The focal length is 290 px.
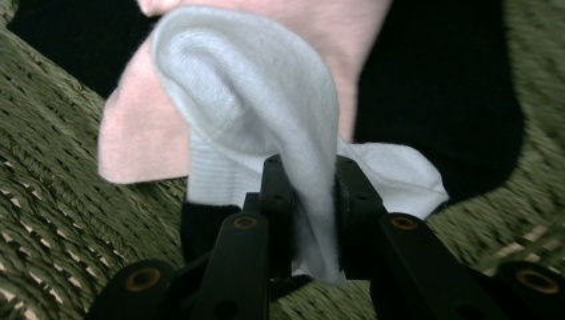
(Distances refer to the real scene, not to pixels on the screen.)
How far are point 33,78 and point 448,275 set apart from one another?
0.643 ft

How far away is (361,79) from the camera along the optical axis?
0.128 meters

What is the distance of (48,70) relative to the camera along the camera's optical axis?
147mm

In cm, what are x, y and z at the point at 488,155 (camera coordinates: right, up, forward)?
(9.8, 0.2, 13.6)

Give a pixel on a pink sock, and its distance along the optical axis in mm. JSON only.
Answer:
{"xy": [140, 134], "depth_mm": 119}

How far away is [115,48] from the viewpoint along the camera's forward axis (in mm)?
131

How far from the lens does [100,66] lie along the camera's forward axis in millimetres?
135

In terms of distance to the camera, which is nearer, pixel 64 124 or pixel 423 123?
pixel 423 123

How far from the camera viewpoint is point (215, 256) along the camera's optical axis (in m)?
0.060

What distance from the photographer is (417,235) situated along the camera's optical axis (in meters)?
0.066

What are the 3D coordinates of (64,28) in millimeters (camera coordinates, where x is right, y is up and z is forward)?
(-98, 59, 129)

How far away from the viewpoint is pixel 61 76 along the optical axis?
14.7 centimetres

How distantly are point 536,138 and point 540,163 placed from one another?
13 millimetres

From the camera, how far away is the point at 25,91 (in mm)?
150

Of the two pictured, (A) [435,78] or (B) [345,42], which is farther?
(A) [435,78]

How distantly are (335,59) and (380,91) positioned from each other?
0.043 m

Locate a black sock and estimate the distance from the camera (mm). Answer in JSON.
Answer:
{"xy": [440, 100], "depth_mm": 131}

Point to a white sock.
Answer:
(267,127)

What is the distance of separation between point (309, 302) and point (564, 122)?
0.519 ft

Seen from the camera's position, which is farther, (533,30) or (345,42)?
(533,30)
